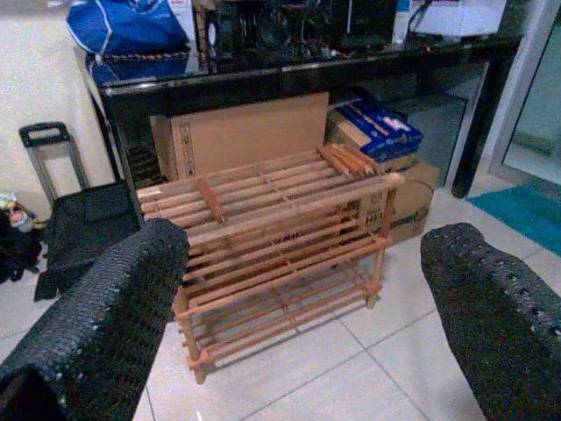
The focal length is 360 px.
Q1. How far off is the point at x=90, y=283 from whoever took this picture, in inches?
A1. roughly 2.6 in

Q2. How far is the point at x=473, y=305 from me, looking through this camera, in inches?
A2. roughly 3.1 in

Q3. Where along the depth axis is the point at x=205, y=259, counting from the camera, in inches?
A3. roughly 33.3 in

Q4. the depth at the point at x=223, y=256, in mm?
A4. roughly 882 mm

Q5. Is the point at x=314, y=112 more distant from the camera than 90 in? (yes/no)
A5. no

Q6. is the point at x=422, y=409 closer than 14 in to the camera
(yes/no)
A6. no

